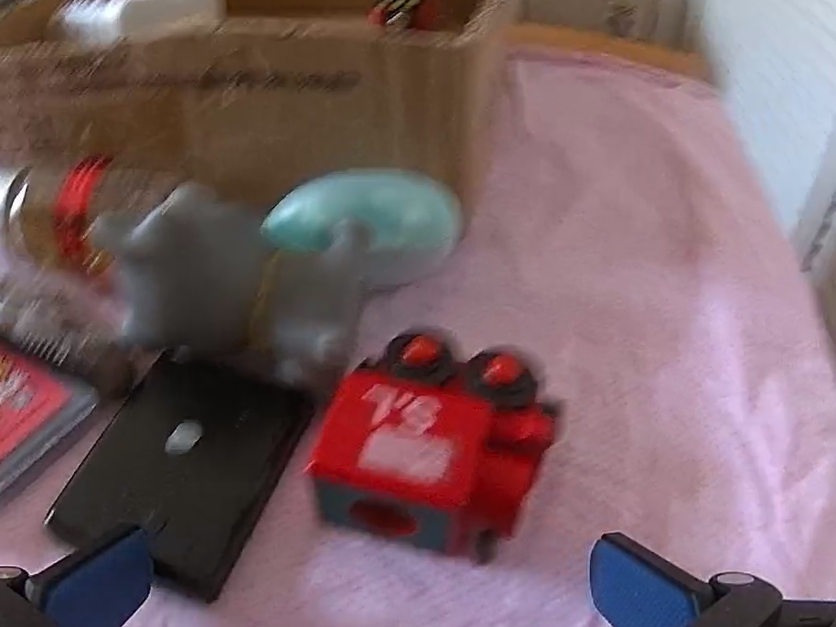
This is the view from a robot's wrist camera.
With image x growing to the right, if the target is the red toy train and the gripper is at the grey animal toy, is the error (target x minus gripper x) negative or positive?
positive
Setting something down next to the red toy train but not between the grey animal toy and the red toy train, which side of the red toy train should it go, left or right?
right
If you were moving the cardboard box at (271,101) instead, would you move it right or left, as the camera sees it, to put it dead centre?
right
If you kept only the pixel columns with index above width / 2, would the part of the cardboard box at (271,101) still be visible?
no
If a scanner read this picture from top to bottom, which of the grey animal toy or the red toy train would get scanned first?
the grey animal toy
